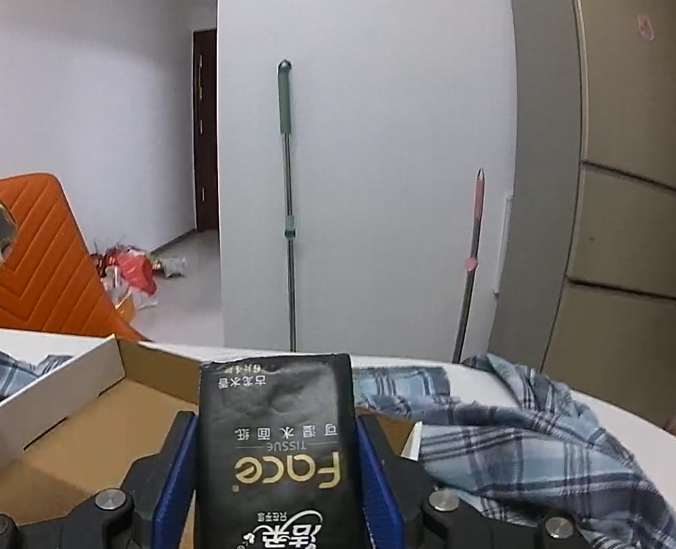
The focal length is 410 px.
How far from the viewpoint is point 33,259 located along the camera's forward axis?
2.343ft

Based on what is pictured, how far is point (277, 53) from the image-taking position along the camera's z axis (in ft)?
3.777

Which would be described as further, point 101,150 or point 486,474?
point 101,150

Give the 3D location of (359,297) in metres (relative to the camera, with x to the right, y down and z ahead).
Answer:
(0.074, 0.077, 1.365)

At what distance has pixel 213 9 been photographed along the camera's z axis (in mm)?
3427

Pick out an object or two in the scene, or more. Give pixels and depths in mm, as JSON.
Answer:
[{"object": "black Face tissue pack", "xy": [279, 462], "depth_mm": 100}, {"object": "mop", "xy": [287, 194], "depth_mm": 1272}, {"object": "blue plaid shirt", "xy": [537, 472], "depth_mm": 193}]

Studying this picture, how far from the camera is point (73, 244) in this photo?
0.798 meters

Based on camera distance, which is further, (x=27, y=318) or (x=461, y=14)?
(x=461, y=14)

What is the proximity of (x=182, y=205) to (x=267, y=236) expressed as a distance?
9.220ft

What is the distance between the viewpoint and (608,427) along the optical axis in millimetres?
286

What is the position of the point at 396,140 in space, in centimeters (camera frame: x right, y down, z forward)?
(18.9, -41.6, 121.1)

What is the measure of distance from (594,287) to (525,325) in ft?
0.920

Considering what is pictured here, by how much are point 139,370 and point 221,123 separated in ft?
3.696

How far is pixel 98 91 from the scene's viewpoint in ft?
7.348

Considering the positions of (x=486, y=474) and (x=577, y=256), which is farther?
(x=577, y=256)

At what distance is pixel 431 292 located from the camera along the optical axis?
4.393ft

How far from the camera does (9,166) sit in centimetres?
153.7

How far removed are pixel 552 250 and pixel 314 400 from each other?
94.8cm
